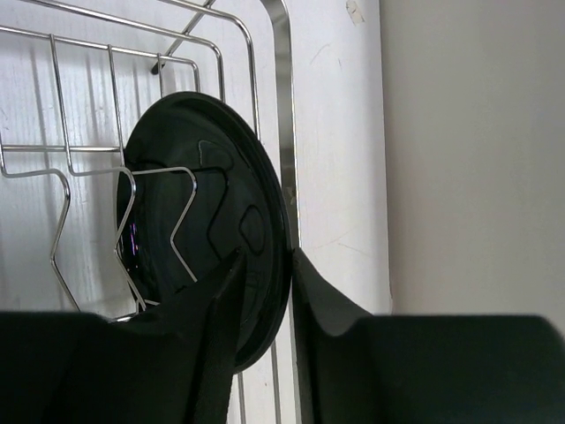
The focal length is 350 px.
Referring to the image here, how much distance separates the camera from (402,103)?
1.405 ft

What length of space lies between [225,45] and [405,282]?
0.355m

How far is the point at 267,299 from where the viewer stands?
0.153 metres

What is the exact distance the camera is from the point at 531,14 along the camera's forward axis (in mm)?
319

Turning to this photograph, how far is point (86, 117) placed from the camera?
226mm

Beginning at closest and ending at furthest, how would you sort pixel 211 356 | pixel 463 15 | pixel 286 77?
pixel 211 356, pixel 286 77, pixel 463 15

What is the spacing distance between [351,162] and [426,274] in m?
0.171

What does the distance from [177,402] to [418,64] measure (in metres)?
0.444

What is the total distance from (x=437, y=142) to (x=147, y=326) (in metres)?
0.409

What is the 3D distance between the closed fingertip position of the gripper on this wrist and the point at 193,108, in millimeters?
79

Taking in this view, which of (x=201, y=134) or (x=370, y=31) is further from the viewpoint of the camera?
(x=370, y=31)

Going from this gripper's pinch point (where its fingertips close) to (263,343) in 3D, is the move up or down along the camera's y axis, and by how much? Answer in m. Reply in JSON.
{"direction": "down", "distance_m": 0.040}

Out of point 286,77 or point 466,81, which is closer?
point 286,77

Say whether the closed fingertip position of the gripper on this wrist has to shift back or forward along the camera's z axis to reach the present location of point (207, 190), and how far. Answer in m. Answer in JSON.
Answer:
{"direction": "forward", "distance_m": 0.024}

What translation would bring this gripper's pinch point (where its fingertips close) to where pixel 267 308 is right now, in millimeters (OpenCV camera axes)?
(-1, 24, 3)

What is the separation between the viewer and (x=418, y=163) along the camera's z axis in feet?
1.386

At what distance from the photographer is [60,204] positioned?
21.9 centimetres

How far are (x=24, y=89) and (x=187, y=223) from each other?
133 mm

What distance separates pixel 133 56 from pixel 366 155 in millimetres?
278

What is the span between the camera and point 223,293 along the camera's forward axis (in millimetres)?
96

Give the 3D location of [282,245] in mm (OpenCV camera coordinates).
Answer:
(0, 11, 141)

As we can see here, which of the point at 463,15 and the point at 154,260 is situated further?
the point at 463,15

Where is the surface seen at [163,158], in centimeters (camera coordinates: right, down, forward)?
(-6.5, -3.2, 18.9)

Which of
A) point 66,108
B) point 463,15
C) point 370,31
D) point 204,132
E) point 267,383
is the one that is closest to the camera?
point 204,132

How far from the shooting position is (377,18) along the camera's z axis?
426mm

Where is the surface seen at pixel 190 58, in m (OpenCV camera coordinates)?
(-0.073, -0.125, 0.272)

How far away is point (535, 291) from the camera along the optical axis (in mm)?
344
